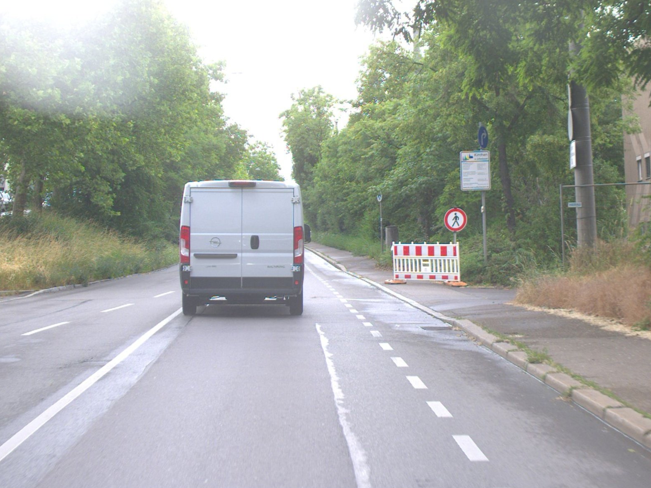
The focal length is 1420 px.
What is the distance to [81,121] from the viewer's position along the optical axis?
124ft

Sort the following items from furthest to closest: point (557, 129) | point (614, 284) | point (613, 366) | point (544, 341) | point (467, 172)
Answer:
1. point (467, 172)
2. point (557, 129)
3. point (614, 284)
4. point (544, 341)
5. point (613, 366)

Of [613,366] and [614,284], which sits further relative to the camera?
[614,284]

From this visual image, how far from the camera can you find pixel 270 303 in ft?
76.4

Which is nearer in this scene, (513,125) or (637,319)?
(637,319)

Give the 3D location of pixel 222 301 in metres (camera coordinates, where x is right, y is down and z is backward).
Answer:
(-1.68, 0.93, -23.24)

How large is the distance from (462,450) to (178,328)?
37.3ft

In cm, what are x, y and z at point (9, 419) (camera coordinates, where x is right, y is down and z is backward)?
(-245, 135, -1100)

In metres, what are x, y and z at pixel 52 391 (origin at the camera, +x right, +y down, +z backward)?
(-2.47, 1.32, -12.88)

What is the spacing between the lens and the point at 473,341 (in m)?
18.3

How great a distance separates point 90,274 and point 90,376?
26217 millimetres

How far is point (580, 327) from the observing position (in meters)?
18.5

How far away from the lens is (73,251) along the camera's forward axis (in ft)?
130

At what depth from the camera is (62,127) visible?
140 ft

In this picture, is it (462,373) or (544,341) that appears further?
(544,341)

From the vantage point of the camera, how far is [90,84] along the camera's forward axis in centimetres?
3819

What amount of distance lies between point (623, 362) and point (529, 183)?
1201 inches

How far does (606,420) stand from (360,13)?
35.8ft

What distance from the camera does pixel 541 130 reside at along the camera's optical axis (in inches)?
1513

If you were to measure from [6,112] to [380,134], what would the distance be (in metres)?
23.7

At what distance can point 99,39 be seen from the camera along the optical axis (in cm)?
3987

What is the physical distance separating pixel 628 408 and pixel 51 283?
26.9 m

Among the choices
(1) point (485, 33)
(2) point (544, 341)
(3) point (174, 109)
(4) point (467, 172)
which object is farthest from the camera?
(3) point (174, 109)
